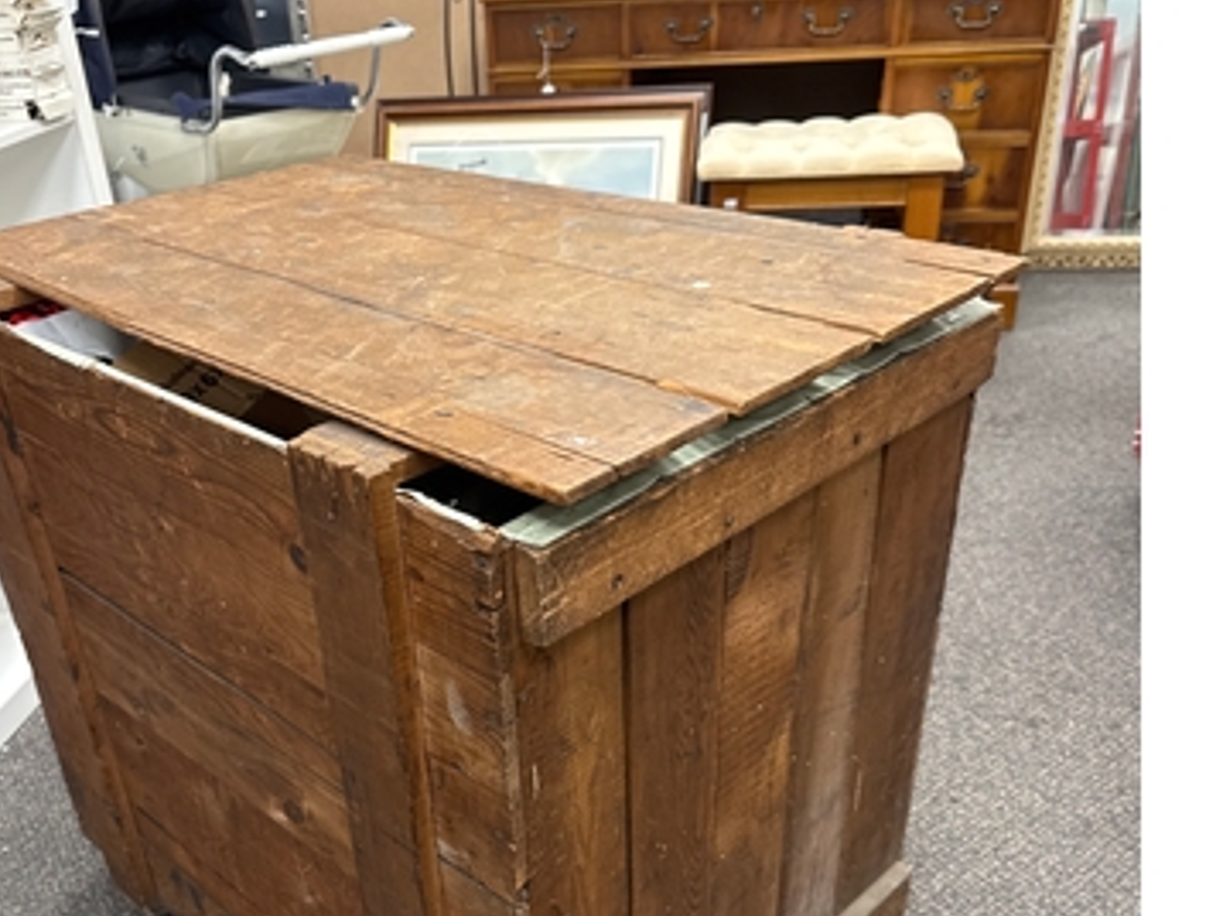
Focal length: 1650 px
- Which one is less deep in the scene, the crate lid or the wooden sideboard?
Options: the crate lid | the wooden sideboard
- the crate lid
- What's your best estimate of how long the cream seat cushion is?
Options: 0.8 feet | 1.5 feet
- 1.5 feet
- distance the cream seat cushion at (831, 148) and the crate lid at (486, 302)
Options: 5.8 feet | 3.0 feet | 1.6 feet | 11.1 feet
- 5.8 feet
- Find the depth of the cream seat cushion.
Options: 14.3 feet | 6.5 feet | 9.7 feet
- 9.7 feet
